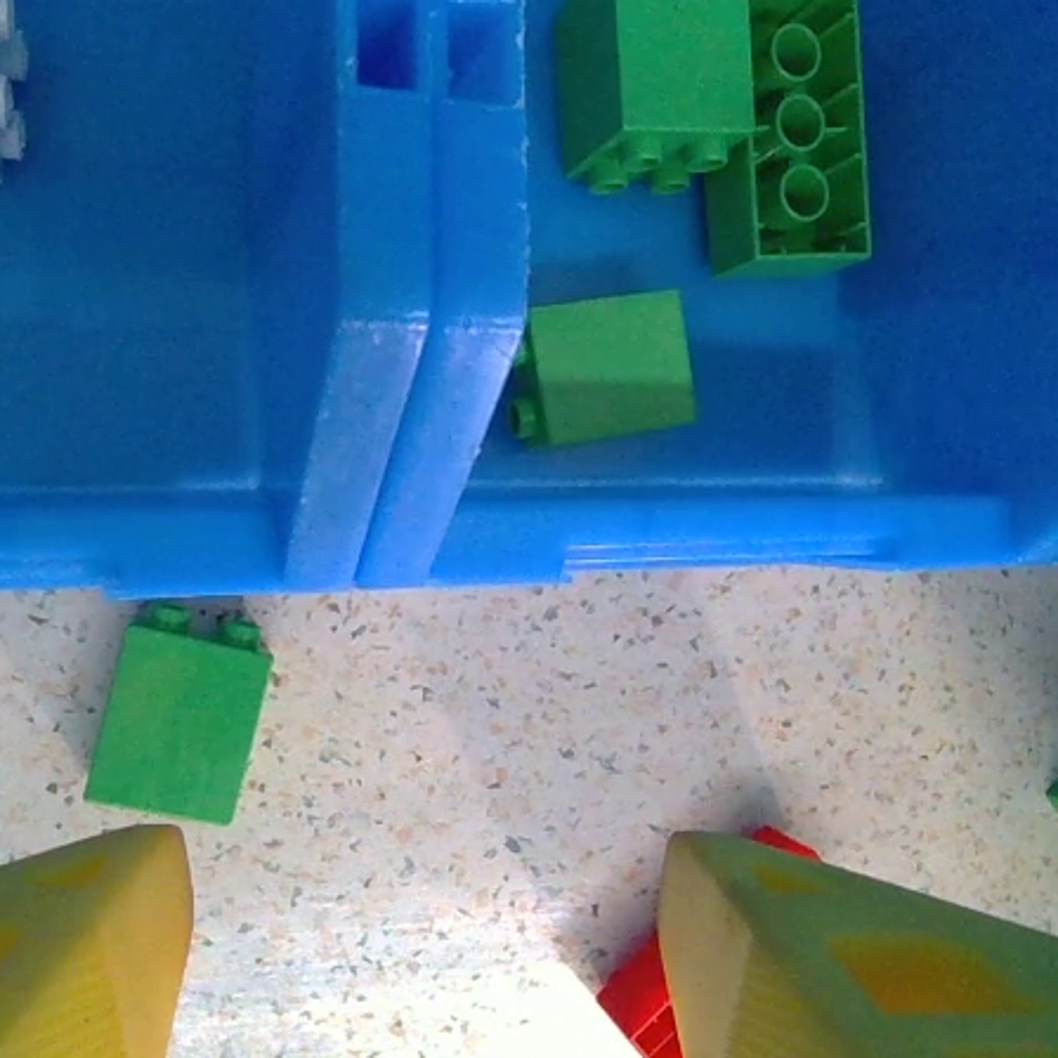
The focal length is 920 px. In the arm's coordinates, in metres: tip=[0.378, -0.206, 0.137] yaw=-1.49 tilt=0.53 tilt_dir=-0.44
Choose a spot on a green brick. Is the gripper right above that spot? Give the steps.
Green brick: pixel (650, 48)
Spot straight below the gripper: (277, 683)
Offset right in the picture ~ 0.073 m
Offset up in the picture ~ 0.135 m
Picture right, in the arm's axes = (cos(yaw), sin(yaw)) = (cos(-1.49), sin(-1.49)) = (0.081, -0.997)
Picture up, in the arm's axes = (-sin(yaw), cos(yaw)) = (0.997, 0.081)
Move = offset right * picture right + offset up * picture up = 0.073 * (0.081, -0.997) + 0.135 * (0.997, 0.081) = (0.141, -0.062) m
Target = tip + move = (0.378, -0.206) + (0.141, -0.062) = (0.519, -0.268) m
Distance to move = sqrt(0.141**2 + (-0.062)**2) = 0.154 m
Lined up (within 0.02 m)? 0.154 >= 0.02, so no
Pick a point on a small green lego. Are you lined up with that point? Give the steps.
Small green lego: pixel (603, 364)
Spot straight below the gripper: (277, 683)
Offset right in the picture ~ 0.071 m
Offset up in the picture ~ 0.072 m
Picture right, in the arm's axes = (cos(yaw), sin(yaw)) = (cos(-1.49), sin(-1.49)) = (0.081, -0.997)
Picture up, in the arm's axes = (-sin(yaw), cos(yaw)) = (0.997, 0.081)
Move = offset right * picture right + offset up * picture up = 0.071 * (0.081, -0.997) + 0.072 * (0.997, 0.081) = (0.078, -0.065) m
Target = tip + move = (0.378, -0.206) + (0.078, -0.065) = (0.456, -0.271) m
Distance to move = sqrt(0.078**2 + (-0.065)**2) = 0.102 m
Lined up (within 0.02 m)? 0.102 >= 0.02, so no
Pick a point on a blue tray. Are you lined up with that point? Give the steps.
Blue tray: pixel (943, 402)
Spot straight below the gripper: (277, 683)
Offset right in the picture ~ 0.146 m
Offset up in the picture ~ 0.063 m
Picture right, in the arm's axes = (cos(yaw), sin(yaw)) = (cos(-1.49), sin(-1.49)) = (0.081, -0.997)
Picture up, in the arm's axes = (-sin(yaw), cos(yaw)) = (0.997, 0.081)
Move = offset right * picture right + offset up * picture up = 0.146 * (0.081, -0.997) + 0.063 * (0.997, 0.081) = (0.075, -0.140) m
Target = tip + move = (0.378, -0.206) + (0.075, -0.140) = (0.453, -0.346) m
Distance to move = sqrt(0.075**2 + (-0.140)**2) = 0.159 m
Lined up (within 0.02 m)? 0.159 >= 0.02, so no
